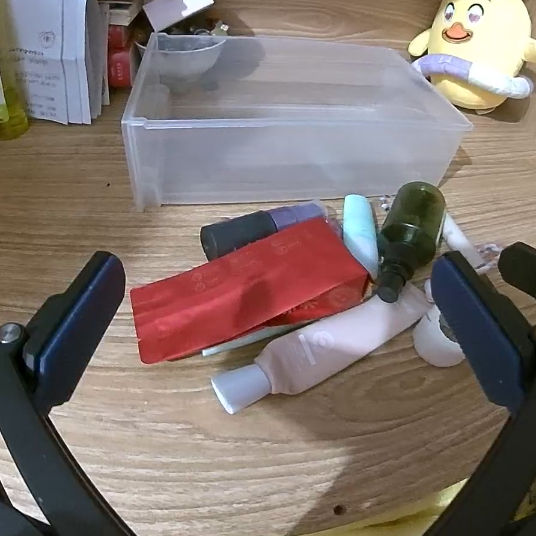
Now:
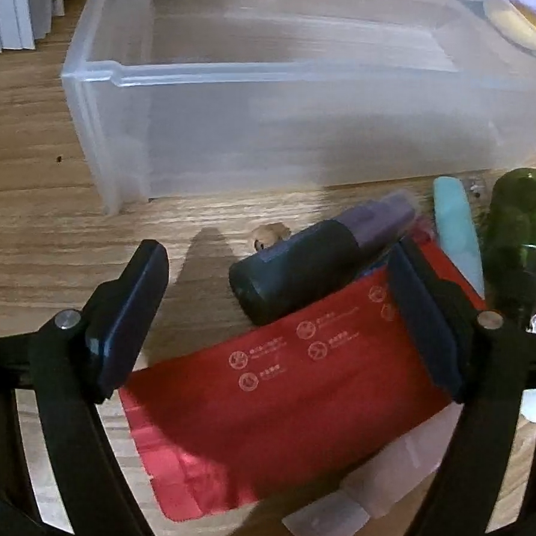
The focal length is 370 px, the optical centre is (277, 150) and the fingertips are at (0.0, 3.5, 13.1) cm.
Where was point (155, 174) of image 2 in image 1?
[166, 191]
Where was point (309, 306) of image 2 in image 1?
[238, 249]
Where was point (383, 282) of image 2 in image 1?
[282, 233]
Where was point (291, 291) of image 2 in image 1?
[230, 244]
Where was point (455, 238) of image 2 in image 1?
[354, 228]
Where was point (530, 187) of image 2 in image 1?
[415, 189]
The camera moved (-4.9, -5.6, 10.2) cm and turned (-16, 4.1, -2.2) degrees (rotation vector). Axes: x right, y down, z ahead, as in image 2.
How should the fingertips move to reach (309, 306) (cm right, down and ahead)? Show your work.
In image 1: (238, 249)
Lens distortion: small
Corrected for the turn = (238, 249) rotated by (16, -4.1, 2.2) degrees = (211, 142)
Parallax in y = 142 - 306 = -164 px
Pixels from centre = 142 - 150 = -8 px
Depth = (focal length × move down - pixels from centre × move ahead) / parallax = (370 × (-5.6) - (-8) × 10.2) / (-164) = (-2072 - (-81.6)) / (-164) = -1990.4 / (-164) = 12.1 cm
Right of the camera ≈ 1.1 cm
Down from the camera ≈ 5.5 cm
Offset = (right, down, depth) - fingertips = (1.1, 5.5, 12.1) - (0.0, 3.5, 13.1) = (1.1, 2.0, -1.0) cm
Between the fingers? maybe
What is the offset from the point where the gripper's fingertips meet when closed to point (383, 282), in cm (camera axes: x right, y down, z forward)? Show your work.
In image 1: (282, 233)
Lens distortion: significant, but it mostly cancels in the depth
Corrected for the turn = (282, 233) rotated by (16, -4.1, 2.2) degrees = (254, 128)
Parallax in y = 128 - 282 = -154 px
Pixels from centre = 128 - 150 = -22 px
Depth = (focal length × move down - pixels from centre × move ahead) / parallax = (370 × (-5.6) - (-22) × 10.2) / (-154) = (-2072 - (-224.4)) / (-154) = -1847.6 / (-154) = 12.0 cm
Right of the camera ≈ 3.7 cm
Down from the camera ≈ 4.6 cm
Offset = (right, down, depth) - fingertips = (3.7, 4.6, 12.0) - (0.0, 3.5, 13.1) = (3.7, 1.1, -1.1) cm
Between the fingers? maybe
